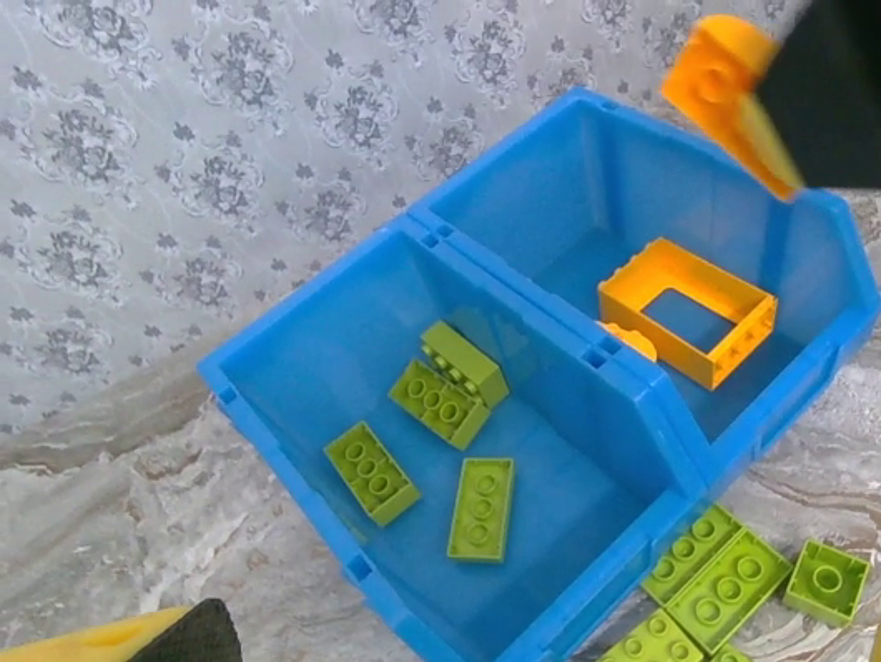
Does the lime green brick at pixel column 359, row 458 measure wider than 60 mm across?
nope
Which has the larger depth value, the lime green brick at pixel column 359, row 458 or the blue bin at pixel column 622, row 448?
the lime green brick
